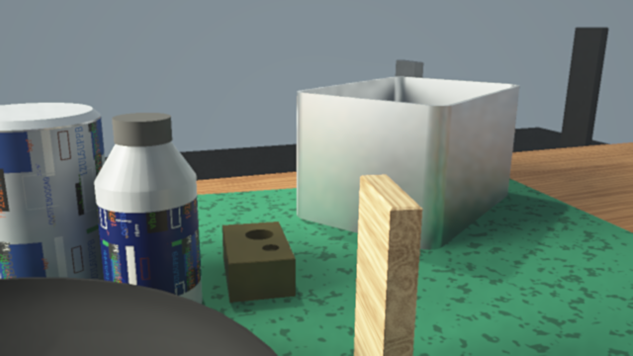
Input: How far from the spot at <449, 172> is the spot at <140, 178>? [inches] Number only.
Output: 9
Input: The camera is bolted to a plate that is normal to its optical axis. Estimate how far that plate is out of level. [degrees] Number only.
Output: 74
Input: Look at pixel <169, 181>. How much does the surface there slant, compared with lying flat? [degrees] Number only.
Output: 58
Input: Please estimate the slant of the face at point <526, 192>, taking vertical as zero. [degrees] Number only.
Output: 88
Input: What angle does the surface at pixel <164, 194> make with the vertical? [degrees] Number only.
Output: 1
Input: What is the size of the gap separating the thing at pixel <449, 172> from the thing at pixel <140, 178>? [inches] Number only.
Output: 6
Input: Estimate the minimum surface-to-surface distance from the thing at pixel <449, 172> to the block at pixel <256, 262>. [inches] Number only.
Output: 3
